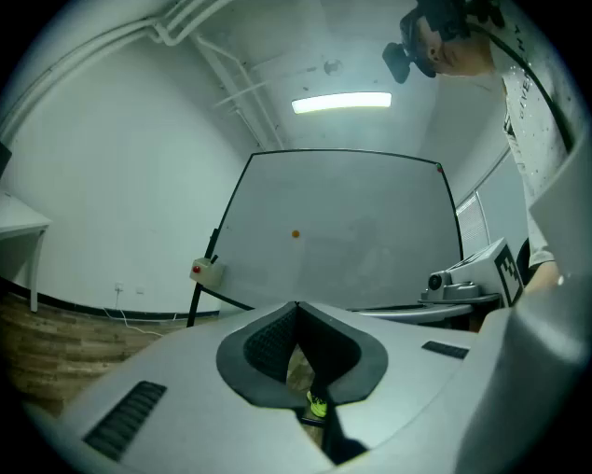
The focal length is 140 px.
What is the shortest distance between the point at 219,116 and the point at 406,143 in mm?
3428

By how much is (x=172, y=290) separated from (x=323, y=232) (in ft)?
7.411

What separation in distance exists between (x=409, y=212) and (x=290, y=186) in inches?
23.99

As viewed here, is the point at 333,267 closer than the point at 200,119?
Yes

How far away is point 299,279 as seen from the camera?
56.6cm

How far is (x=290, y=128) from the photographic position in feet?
7.743

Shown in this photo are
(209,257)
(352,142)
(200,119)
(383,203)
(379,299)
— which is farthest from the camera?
(352,142)

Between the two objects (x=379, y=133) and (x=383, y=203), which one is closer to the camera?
(x=383, y=203)

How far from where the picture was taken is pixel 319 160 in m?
0.747

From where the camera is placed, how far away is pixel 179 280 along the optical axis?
166.5 cm

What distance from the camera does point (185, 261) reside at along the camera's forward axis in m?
1.728

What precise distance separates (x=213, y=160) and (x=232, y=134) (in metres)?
0.667

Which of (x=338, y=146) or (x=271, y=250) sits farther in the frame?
(x=338, y=146)

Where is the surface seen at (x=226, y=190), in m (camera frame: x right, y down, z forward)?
(-1.202, -0.793, 2.208)

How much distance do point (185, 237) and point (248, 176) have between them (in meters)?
1.585

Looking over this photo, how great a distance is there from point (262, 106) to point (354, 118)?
1.610 metres

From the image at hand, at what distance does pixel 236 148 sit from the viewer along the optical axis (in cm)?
219.4

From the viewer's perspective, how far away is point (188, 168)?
5.023ft

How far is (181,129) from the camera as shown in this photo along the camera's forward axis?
4.102ft

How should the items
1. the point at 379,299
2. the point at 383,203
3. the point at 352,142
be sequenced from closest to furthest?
the point at 379,299 → the point at 383,203 → the point at 352,142

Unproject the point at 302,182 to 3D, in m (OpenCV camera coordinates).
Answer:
(0.035, -0.291, 0.720)

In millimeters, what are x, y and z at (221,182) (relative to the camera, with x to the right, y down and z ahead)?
(-1238, -905, 2088)

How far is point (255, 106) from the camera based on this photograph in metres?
1.832
